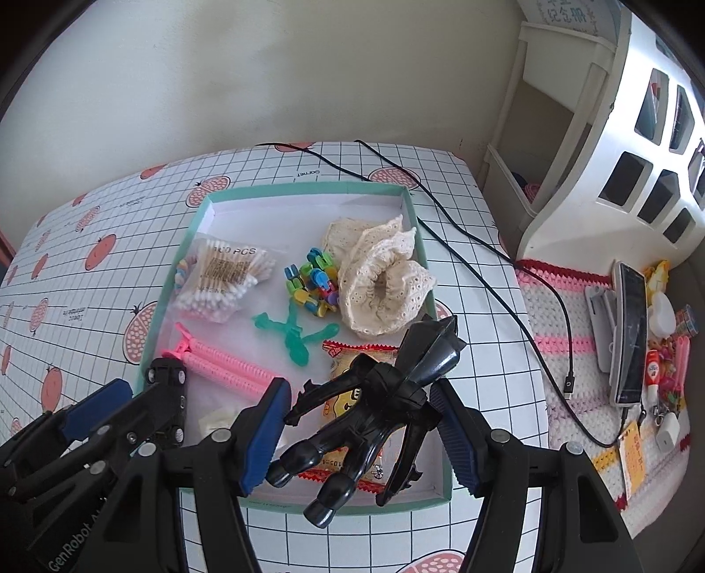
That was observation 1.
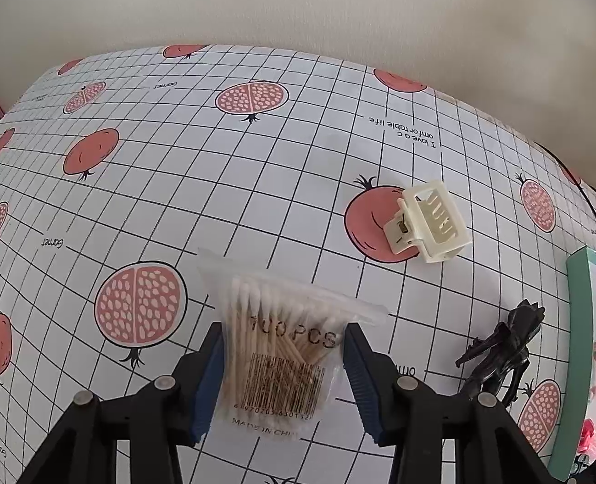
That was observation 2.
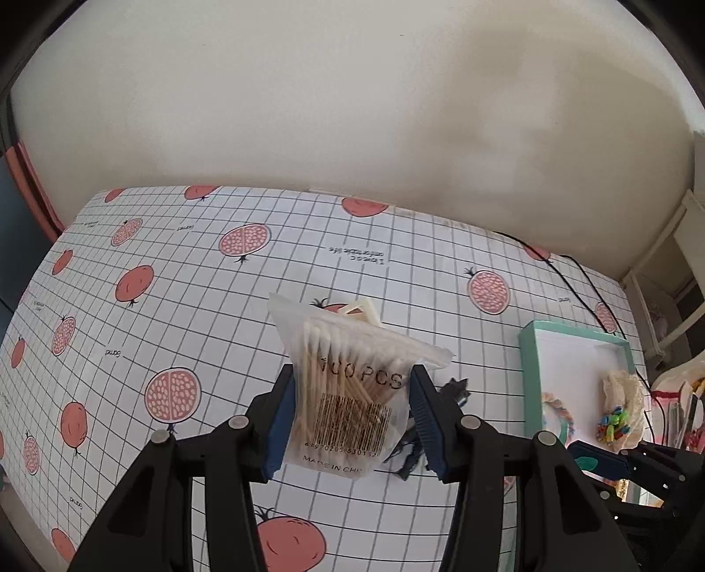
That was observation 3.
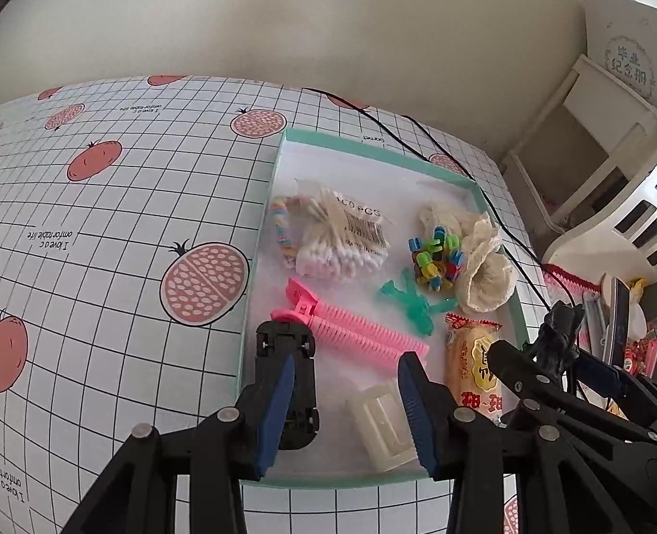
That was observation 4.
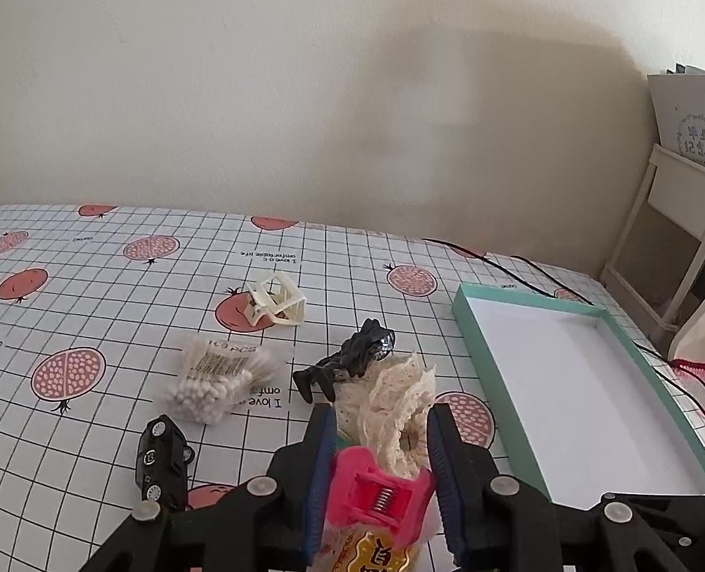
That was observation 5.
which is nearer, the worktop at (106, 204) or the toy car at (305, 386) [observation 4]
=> toy car
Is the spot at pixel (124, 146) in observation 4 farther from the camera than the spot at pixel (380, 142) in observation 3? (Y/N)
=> N
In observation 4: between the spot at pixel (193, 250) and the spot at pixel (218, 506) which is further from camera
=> spot at pixel (193, 250)
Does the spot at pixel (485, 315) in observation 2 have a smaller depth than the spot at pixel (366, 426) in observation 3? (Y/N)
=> N
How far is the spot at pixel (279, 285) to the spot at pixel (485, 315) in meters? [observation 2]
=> 0.157
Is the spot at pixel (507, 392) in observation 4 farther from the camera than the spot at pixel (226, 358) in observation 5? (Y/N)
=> N
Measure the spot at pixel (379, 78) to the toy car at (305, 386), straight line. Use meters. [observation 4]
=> 0.489
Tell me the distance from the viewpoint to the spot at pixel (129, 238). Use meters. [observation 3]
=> 0.334
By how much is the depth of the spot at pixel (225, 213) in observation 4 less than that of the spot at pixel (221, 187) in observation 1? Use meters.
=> 0.077
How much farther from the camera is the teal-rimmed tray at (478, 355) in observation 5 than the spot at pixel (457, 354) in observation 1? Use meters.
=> 0.228
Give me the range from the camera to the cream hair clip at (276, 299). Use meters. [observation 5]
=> 0.350
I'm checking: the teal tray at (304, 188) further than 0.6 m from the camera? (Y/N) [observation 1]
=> N
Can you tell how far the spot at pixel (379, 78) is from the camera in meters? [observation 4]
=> 0.429
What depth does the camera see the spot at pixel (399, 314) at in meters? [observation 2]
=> 0.166
